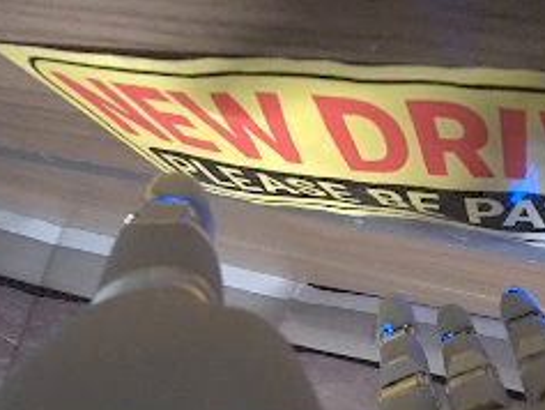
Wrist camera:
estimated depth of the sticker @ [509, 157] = 0.14 m
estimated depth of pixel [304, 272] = 0.40 m
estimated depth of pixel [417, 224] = 0.22 m
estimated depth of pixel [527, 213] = 0.17 m
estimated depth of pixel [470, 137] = 0.14 m
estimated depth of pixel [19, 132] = 0.29 m
